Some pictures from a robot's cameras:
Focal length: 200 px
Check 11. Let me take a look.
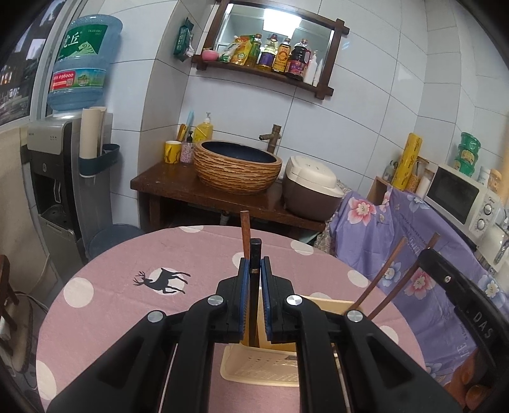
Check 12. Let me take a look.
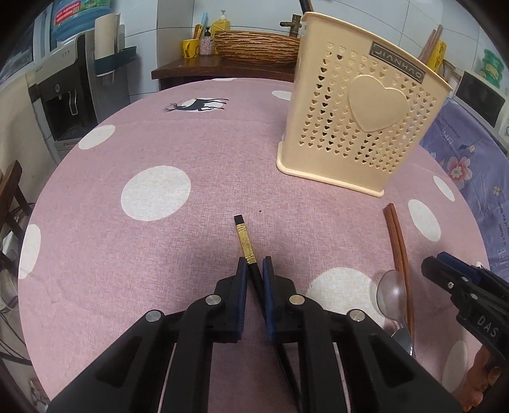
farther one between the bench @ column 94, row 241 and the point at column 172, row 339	the bench @ column 94, row 241
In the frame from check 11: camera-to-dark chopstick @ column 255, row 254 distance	4.7 inches
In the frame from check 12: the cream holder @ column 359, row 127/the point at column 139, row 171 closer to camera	the cream holder @ column 359, row 127
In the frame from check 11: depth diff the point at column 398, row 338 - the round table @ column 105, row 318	3.3 inches
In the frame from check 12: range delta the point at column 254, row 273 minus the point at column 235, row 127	-4.7 inches
